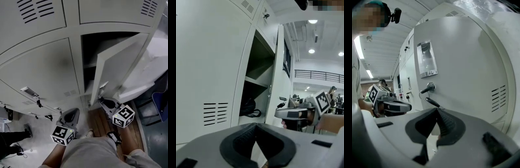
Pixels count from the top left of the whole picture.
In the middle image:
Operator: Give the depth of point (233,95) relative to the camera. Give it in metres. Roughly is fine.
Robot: 0.18 m
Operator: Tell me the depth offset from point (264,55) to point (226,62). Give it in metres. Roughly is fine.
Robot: -0.34 m
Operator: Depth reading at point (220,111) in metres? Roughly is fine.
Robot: 0.14 m
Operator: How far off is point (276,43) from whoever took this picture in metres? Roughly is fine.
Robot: 0.44 m
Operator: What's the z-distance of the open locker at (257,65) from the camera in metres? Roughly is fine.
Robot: 0.58 m
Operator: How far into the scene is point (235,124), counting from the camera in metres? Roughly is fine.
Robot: 0.18 m
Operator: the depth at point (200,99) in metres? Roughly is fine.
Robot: 0.10 m
